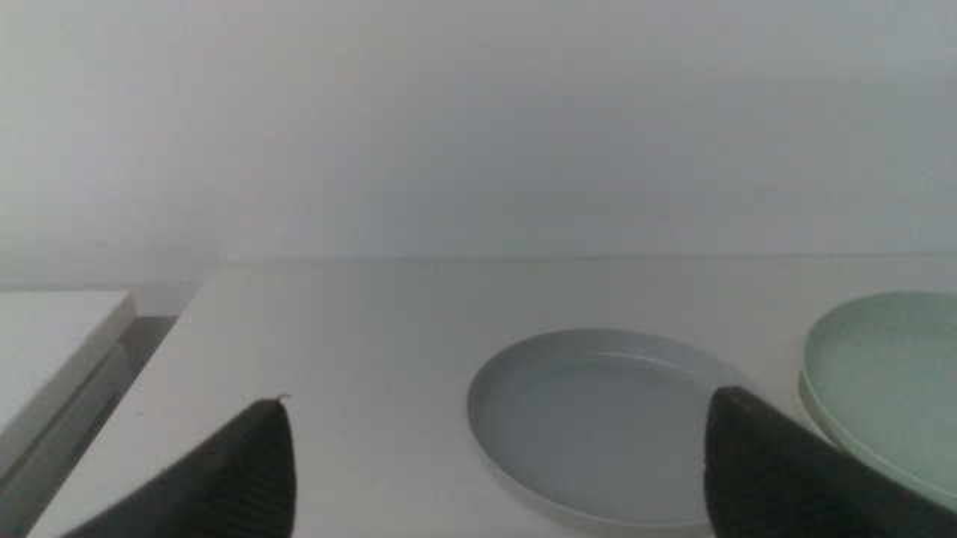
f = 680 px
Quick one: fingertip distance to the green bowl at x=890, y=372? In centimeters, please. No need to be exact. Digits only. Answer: 44
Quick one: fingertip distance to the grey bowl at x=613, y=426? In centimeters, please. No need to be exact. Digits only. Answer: 30
